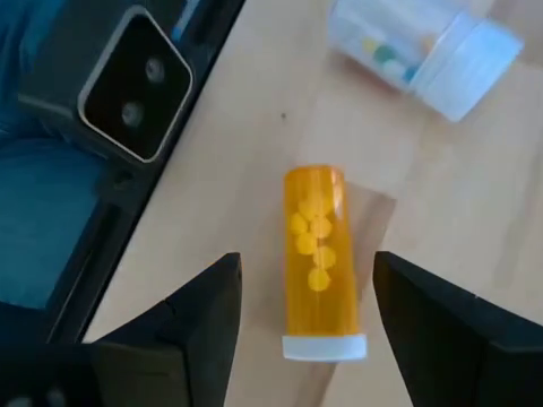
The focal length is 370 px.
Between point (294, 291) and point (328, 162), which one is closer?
point (294, 291)

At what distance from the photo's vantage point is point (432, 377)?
0.240 ft

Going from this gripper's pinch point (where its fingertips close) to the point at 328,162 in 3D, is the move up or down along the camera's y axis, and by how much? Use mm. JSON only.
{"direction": "up", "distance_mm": 35}

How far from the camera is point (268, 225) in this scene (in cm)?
14.2

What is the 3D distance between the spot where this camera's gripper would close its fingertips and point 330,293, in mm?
17

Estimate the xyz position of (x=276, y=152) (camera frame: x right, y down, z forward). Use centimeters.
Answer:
(0.2, -2.1, 14.9)

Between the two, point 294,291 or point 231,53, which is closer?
point 294,291

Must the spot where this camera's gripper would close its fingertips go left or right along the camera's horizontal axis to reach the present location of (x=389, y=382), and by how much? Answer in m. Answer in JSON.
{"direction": "right", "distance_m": 0.027}

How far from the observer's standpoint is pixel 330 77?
0.153 m

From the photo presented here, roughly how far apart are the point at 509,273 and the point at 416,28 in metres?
0.090

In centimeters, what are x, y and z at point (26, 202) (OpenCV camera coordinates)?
(-20.4, 0.0, 30.7)

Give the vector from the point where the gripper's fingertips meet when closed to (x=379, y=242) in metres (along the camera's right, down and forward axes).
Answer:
(0.027, -0.005, 0.024)

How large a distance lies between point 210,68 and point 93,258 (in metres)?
0.096

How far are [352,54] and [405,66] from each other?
0.022m

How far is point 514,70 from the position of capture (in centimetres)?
14.0

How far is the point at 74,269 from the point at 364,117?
0.135m

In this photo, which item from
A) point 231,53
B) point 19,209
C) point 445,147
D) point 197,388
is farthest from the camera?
point 19,209

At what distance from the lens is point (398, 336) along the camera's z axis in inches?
3.46

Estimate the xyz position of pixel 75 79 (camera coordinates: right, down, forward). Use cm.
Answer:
(-5.9, -3.7, 11.0)

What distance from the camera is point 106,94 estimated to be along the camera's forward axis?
11.6 centimetres

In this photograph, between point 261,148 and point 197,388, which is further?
point 261,148

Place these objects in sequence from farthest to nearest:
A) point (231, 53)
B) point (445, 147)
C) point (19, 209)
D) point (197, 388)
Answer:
point (19, 209) > point (231, 53) > point (445, 147) > point (197, 388)

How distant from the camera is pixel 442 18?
121 mm

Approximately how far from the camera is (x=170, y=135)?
0.485ft

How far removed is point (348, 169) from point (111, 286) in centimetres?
10.6

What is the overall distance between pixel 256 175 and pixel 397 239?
0.195 ft

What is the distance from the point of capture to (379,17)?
130 millimetres
